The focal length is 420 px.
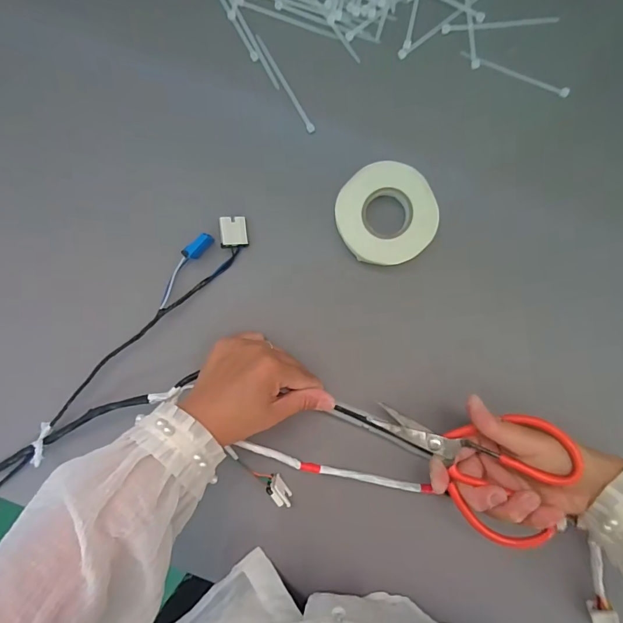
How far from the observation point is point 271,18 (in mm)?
367

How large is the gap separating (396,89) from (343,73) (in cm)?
4.9

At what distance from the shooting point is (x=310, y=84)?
37.1 centimetres

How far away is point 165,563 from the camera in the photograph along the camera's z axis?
30.6cm

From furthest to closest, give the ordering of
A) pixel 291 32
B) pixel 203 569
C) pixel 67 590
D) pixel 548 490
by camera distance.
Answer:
pixel 203 569, pixel 291 32, pixel 548 490, pixel 67 590

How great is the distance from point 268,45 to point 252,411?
0.319 m

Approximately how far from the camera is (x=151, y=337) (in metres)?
0.391

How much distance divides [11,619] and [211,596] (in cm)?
20.2

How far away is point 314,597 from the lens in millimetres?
377

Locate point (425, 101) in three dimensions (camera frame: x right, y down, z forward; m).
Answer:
(0.103, -0.190, 0.375)

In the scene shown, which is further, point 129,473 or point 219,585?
point 219,585

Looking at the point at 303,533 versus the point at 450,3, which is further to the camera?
the point at 303,533

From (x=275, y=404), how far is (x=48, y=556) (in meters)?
0.175

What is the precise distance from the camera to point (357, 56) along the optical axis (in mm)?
367

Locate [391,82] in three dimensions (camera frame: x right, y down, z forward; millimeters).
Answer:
(71, -204, 370)

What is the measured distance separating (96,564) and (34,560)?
0.114ft

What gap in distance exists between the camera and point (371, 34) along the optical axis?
362mm

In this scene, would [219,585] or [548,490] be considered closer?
[548,490]

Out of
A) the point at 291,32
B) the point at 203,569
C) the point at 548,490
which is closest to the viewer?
the point at 548,490

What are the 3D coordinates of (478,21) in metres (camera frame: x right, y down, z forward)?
(0.143, -0.248, 0.356)

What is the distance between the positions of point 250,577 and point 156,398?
20.0 centimetres

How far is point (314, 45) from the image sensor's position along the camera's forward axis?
1.205 ft

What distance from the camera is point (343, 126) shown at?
377mm
